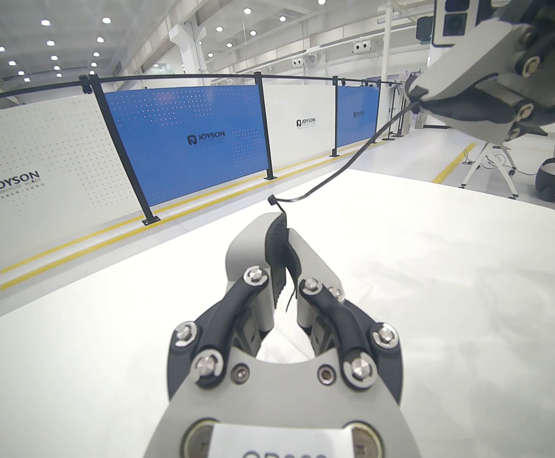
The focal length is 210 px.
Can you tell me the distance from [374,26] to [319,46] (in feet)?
4.005

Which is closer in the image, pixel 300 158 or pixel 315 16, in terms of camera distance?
pixel 300 158

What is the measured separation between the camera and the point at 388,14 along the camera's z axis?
345.3 centimetres

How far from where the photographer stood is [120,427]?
0.161m

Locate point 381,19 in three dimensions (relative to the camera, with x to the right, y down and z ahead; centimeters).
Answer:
(199.0, -415.9, 376.0)

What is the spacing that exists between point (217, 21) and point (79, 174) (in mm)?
4484

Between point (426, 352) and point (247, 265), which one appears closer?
point (247, 265)

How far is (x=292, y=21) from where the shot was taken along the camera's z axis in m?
4.355

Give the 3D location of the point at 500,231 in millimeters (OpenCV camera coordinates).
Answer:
(394, 5, 345)

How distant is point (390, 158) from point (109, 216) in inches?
133.88

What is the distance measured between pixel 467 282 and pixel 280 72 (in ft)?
20.015

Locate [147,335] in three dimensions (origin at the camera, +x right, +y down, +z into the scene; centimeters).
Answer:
(-16.1, 12.8, 24.1)

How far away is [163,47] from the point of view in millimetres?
4182

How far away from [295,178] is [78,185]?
2049 mm

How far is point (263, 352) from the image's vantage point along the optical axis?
21.8 cm

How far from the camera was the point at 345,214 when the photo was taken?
0.463 meters

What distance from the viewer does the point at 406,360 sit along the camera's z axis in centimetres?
19.9

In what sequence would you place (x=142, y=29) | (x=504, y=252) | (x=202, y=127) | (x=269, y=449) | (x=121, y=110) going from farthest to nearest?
(x=142, y=29)
(x=202, y=127)
(x=121, y=110)
(x=504, y=252)
(x=269, y=449)

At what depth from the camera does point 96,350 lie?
0.735ft

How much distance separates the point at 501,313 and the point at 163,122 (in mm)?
2108

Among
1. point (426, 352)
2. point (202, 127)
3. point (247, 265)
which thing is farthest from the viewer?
point (202, 127)

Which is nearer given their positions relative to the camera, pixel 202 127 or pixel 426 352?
pixel 426 352

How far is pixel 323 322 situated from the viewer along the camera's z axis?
0.079 m
